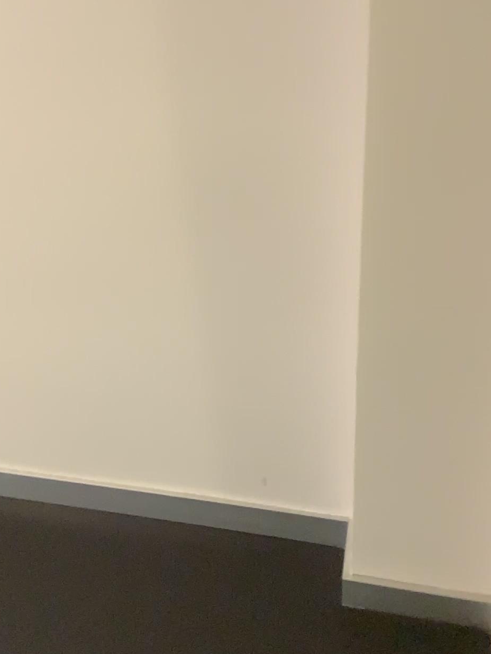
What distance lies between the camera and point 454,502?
1.31m

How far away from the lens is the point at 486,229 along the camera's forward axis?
1016mm

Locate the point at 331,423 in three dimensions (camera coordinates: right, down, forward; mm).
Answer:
(147, 166, 1441)

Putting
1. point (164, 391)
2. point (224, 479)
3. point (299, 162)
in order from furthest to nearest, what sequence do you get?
point (224, 479) → point (164, 391) → point (299, 162)

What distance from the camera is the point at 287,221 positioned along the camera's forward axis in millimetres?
1210

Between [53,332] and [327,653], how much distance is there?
0.73m

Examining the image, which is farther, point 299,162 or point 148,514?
point 148,514

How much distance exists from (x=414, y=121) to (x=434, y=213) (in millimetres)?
119

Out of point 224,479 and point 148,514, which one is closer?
point 224,479

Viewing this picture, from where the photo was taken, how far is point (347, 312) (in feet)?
4.23

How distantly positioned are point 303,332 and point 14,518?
0.79 meters

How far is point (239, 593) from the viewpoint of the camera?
1548 mm

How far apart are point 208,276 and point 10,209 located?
0.33m

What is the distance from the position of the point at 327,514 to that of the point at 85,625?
1.61ft

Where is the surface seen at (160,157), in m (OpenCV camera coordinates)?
(-0.12, -0.24, 1.19)

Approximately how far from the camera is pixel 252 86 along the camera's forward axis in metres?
1.10

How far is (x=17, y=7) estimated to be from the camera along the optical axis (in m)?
1.10

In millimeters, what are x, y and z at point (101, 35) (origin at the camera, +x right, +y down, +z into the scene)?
(-187, -377, 1098)

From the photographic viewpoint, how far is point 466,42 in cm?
89

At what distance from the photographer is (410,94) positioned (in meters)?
0.93

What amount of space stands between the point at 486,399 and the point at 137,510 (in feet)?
2.64

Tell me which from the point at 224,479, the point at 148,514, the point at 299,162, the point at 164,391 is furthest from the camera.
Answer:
the point at 148,514
